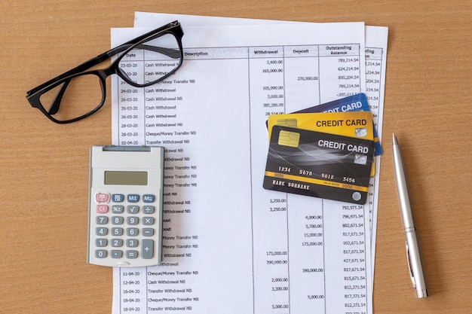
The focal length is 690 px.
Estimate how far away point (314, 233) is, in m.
0.577
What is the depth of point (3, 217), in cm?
57.8
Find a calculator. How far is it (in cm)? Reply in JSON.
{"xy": [126, 205], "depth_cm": 56.5}
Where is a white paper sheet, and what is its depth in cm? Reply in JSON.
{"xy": [372, 77], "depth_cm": 57.9}
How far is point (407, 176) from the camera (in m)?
0.578
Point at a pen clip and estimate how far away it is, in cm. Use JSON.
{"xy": [409, 265], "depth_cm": 57.3}
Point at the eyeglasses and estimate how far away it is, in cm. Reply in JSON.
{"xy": [124, 66], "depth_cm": 57.9}
